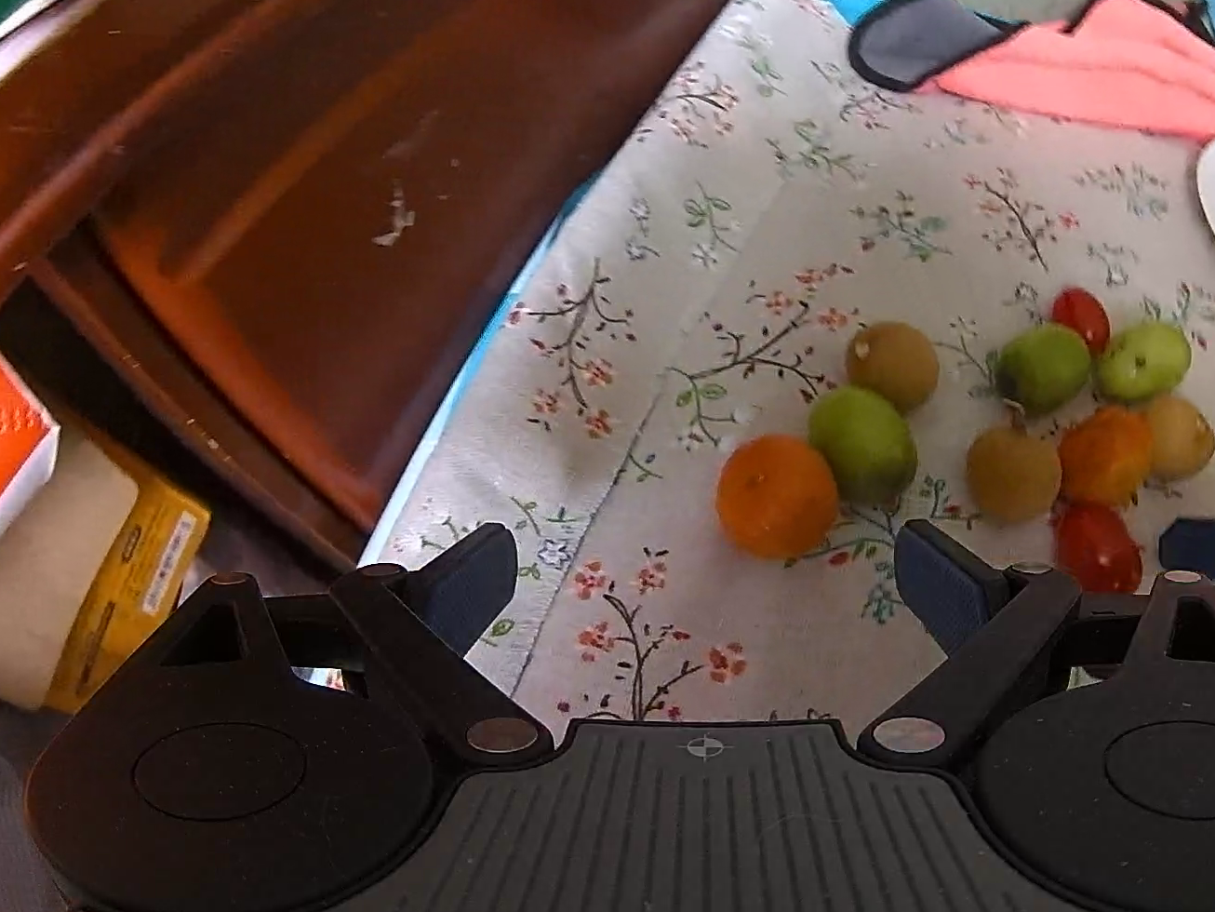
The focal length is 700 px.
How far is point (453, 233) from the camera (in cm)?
19.7
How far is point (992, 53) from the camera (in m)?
0.30
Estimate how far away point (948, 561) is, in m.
0.12
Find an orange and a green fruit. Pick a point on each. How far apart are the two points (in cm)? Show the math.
Orange: pixel (776, 488), depth: about 18.0 cm
Green fruit: pixel (858, 429), depth: about 19.1 cm
Offset across the image: about 2.8 cm
Depth offset = 19.1 - 18.0 = 1.1 cm
Straight-line distance = sqrt(offset across the image^2 + depth offset^2) = sqrt(2.8^2 + 1.1^2) = 3.0 cm
